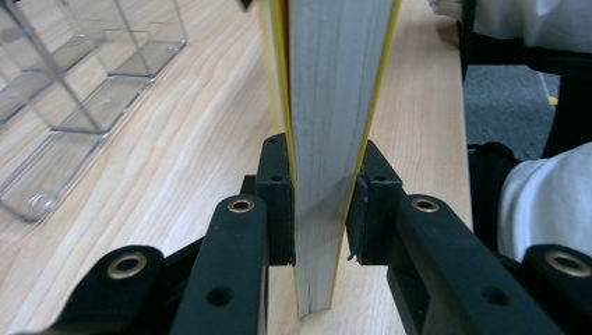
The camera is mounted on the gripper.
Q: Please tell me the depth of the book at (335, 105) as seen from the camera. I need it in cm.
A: Depth: 7cm.
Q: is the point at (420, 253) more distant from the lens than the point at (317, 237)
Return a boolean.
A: False
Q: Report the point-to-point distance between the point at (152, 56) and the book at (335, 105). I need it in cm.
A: Around 32cm, point to point.
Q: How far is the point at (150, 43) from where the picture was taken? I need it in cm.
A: Somewhere near 34cm.
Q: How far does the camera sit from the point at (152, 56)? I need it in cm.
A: About 32cm.
